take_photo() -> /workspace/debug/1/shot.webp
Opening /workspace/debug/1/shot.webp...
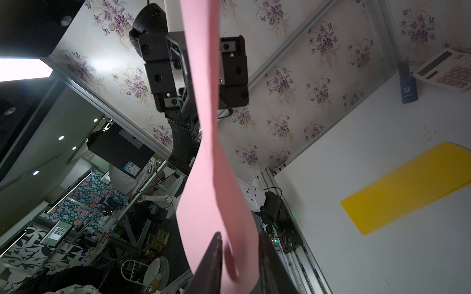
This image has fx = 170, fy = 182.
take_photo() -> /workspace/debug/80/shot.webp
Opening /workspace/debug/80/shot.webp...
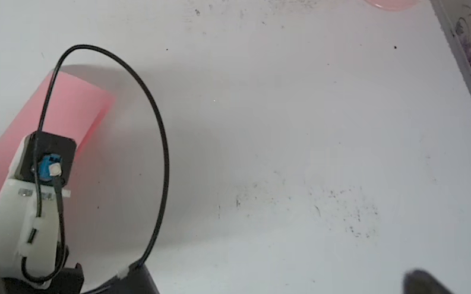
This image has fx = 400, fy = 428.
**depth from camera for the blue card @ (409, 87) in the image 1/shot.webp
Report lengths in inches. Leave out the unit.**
22.3

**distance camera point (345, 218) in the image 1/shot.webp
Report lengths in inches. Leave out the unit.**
19.2

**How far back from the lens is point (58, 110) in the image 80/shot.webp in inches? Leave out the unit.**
16.4

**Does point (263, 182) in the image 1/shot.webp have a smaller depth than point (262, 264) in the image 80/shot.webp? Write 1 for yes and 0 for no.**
0

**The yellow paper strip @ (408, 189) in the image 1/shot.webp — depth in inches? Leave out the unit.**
16.9

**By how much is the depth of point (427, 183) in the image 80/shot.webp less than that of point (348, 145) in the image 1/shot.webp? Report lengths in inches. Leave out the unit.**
7.0

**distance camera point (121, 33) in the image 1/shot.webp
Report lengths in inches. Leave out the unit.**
22.8

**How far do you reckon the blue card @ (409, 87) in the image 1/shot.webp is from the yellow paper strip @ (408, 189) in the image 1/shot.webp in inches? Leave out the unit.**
14.0

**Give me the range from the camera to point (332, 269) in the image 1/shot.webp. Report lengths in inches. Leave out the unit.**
17.2

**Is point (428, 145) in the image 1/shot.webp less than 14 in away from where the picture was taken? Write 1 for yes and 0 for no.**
0

